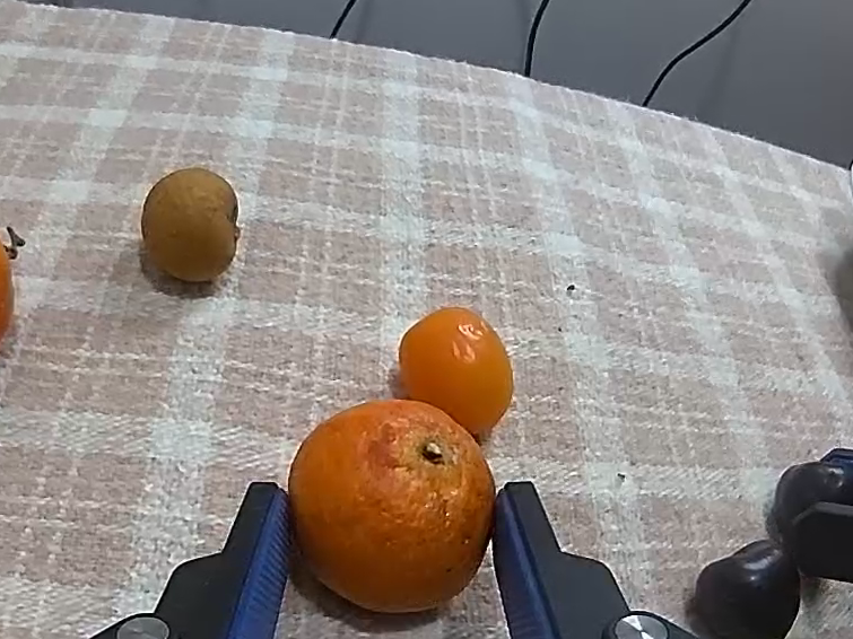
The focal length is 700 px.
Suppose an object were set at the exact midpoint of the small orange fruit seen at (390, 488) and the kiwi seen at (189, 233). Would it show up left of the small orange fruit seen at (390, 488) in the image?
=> yes
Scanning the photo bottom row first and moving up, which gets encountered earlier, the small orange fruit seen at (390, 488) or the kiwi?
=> the small orange fruit
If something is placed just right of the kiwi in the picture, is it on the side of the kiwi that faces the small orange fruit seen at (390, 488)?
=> yes
